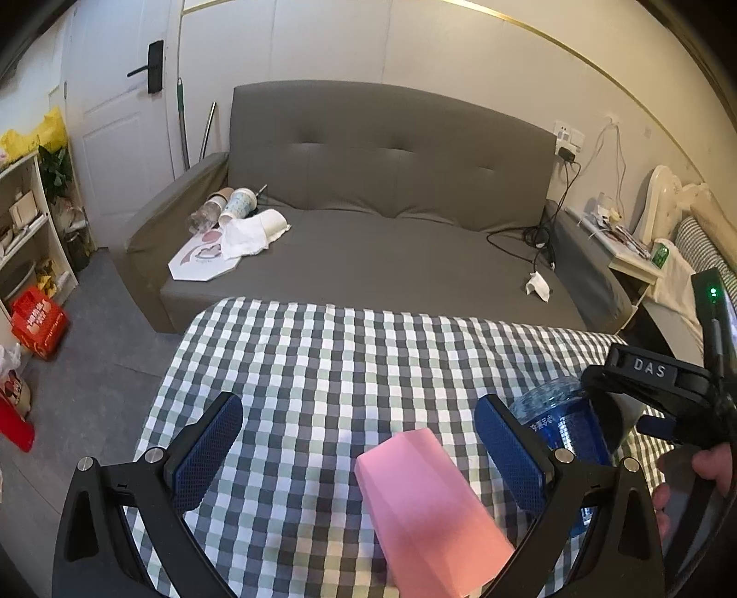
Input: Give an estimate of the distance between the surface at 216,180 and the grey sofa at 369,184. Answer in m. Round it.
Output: 0.52 meters.
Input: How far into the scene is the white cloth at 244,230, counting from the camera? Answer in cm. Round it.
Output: 68 centimeters.
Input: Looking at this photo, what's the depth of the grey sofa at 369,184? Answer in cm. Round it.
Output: 85 centimeters.
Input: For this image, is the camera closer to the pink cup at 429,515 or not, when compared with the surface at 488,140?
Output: Yep.
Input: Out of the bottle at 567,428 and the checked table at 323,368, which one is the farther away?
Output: The checked table.
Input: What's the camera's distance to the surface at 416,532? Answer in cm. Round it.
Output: 10 centimeters.
